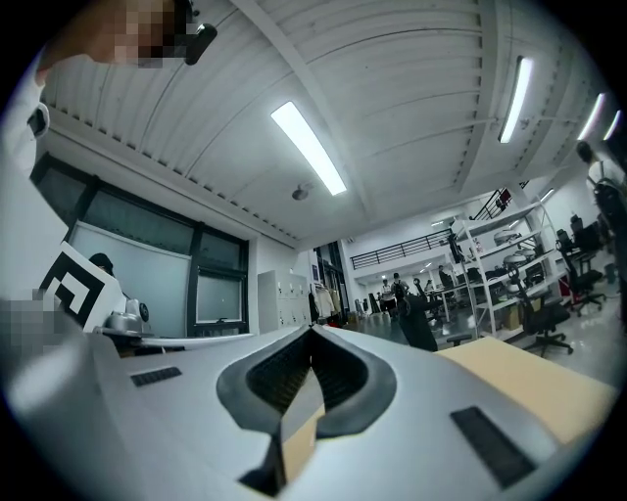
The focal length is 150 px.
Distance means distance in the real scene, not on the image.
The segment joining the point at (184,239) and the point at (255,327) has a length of 1.68 m.
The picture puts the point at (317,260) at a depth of 4.88 m.
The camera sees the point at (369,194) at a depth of 2.25 m.
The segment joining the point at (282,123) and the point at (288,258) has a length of 2.56 m.
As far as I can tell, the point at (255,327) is 2.02 m from the camera.
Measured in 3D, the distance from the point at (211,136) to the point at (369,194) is 2.29 m.
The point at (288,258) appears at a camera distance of 3.18 m.
